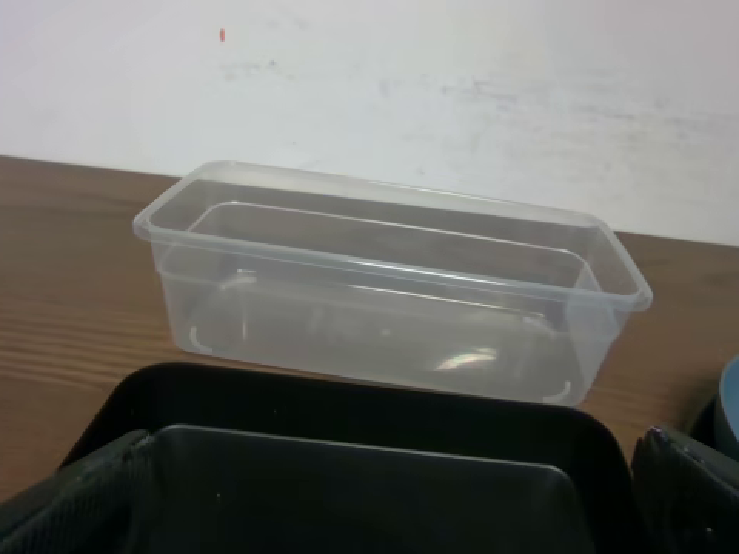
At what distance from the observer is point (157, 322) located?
38.6 centimetres

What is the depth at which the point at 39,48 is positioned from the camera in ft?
1.86

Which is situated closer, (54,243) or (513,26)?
(54,243)

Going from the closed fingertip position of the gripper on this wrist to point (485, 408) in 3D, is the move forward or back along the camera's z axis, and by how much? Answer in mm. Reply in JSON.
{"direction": "forward", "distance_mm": 187}

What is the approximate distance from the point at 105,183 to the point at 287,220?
0.30 m

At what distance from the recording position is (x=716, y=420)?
280 mm

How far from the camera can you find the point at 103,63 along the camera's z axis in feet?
1.87

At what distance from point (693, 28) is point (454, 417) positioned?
498mm

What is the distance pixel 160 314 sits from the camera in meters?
0.40

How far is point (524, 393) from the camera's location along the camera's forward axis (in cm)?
34.2

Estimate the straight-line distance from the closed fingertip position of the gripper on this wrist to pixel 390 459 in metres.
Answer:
0.21

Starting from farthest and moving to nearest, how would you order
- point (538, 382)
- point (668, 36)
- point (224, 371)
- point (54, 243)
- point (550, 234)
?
point (668, 36), point (54, 243), point (550, 234), point (538, 382), point (224, 371)

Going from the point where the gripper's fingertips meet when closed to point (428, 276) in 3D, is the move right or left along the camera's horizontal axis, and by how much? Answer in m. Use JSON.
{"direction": "right", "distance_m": 0.030}

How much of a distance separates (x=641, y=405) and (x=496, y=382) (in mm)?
115

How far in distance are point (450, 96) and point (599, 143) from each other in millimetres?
185

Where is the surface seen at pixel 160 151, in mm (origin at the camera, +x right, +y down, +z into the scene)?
(-250, -151, 616)

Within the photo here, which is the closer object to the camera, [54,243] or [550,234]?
[550,234]

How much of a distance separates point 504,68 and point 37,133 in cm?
55.1

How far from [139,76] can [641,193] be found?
23.81 inches

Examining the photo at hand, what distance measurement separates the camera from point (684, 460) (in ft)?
0.25

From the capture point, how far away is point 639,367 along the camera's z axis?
390mm

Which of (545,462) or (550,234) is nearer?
(545,462)

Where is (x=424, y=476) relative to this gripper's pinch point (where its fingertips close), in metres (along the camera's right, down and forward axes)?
(0.026, 0.080, 0.188)

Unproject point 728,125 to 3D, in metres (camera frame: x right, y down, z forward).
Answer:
(0.413, -0.175, 0.545)

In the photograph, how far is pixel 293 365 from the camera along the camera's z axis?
0.35m

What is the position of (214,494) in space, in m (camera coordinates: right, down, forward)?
(-0.080, 0.113, 0.263)

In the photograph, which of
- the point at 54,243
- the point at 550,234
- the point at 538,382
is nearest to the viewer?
the point at 538,382
